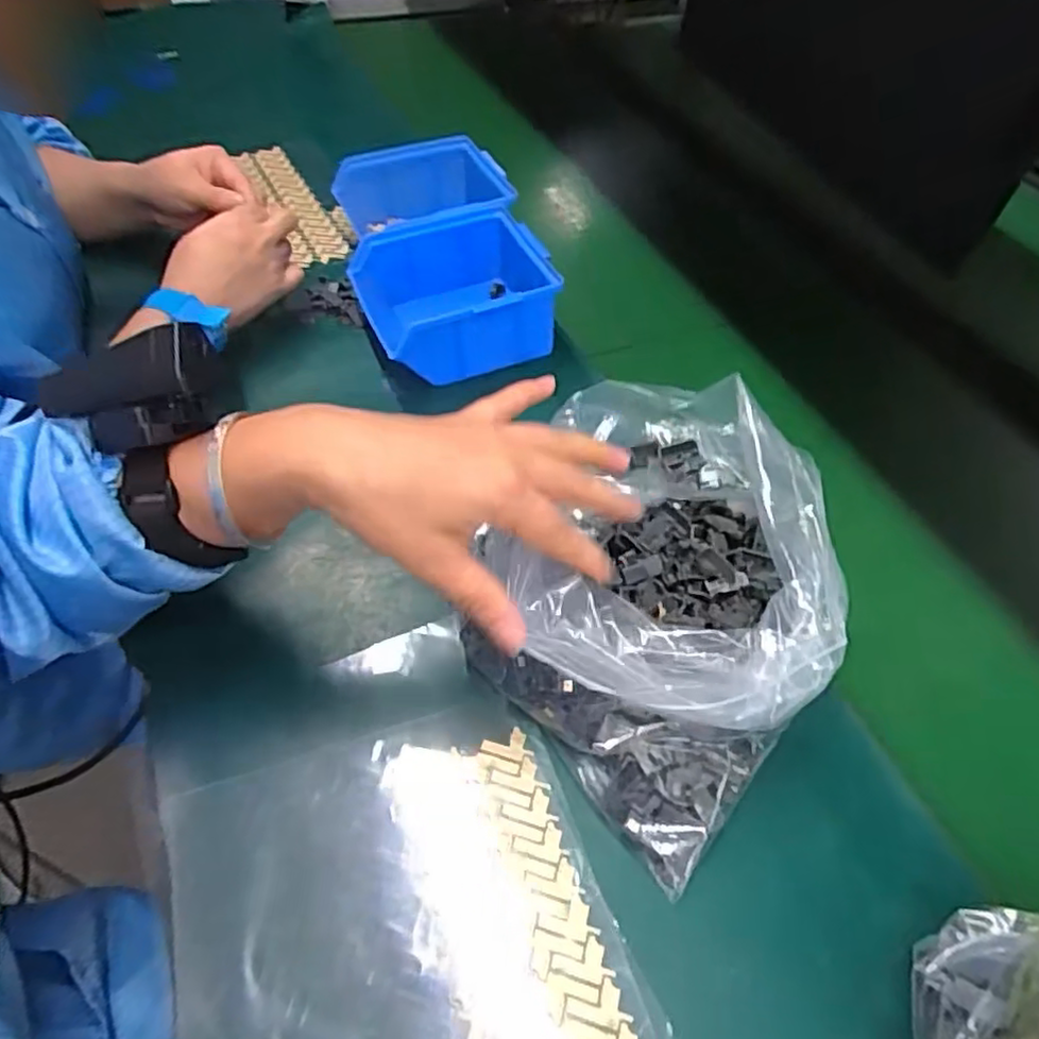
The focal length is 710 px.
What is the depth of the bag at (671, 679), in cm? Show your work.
Edges: (555, 413), (806, 707)
Physical size ≈ 20.0 cm
Size in pixels = √((806 - 555)² + (707 - 413)²) = 387 px
Depth = focal length · physical size / size in pixels = 710 · 20.0 / 387 = 36.7 cm
